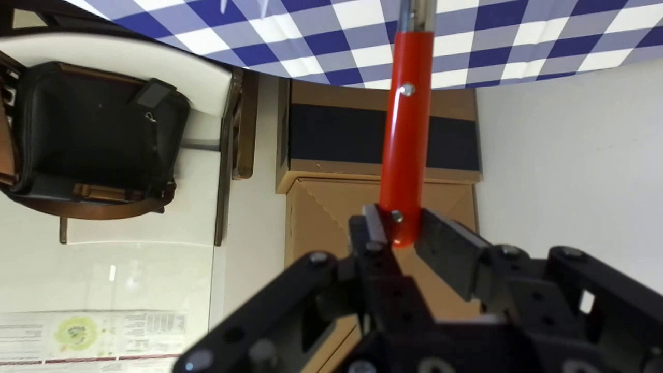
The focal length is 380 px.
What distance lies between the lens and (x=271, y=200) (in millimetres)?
1295

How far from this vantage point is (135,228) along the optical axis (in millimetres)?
1234

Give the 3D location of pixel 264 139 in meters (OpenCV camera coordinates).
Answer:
(-0.227, -0.161, 1.294)

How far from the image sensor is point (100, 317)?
1261 millimetres

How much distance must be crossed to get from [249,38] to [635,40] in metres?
0.428

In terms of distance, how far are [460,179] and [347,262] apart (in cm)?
104.4

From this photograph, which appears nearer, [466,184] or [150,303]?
[466,184]

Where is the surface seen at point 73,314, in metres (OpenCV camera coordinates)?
(-0.844, 0.421, 1.245)

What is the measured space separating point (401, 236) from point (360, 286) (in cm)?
4.6

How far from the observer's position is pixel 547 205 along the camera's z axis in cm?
89.2

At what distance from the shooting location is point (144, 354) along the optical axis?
128.7cm

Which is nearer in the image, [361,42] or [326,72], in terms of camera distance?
[361,42]

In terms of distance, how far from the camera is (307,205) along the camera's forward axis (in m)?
1.052

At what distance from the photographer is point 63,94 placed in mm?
833

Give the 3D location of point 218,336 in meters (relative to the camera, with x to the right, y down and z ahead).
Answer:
(-0.026, 0.035, 0.089)

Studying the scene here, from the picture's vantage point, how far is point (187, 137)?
1254 mm

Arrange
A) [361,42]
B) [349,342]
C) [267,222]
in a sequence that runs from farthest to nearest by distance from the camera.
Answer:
[267,222] > [349,342] > [361,42]

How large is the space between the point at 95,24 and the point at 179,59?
162 mm

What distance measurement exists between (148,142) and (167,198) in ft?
0.634

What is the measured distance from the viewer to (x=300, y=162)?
1009mm

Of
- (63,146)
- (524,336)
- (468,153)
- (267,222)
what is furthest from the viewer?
(267,222)

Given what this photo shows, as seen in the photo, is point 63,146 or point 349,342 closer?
point 63,146

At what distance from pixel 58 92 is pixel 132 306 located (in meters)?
0.767
